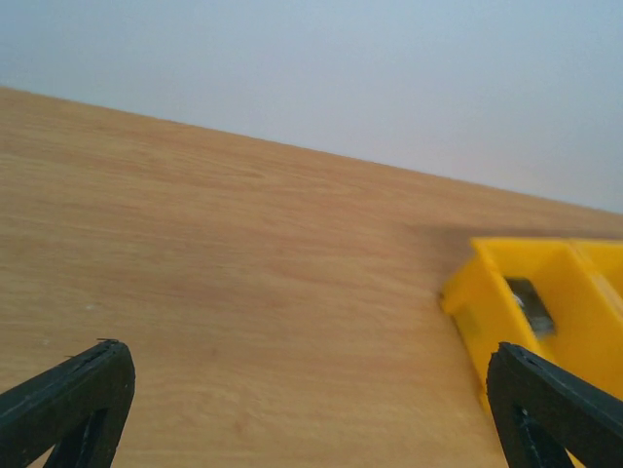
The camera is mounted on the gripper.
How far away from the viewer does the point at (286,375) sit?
0.294 m.
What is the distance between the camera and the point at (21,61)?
0.391 m.
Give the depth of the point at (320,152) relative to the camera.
0.487 m.
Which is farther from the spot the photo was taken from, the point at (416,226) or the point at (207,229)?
The point at (416,226).
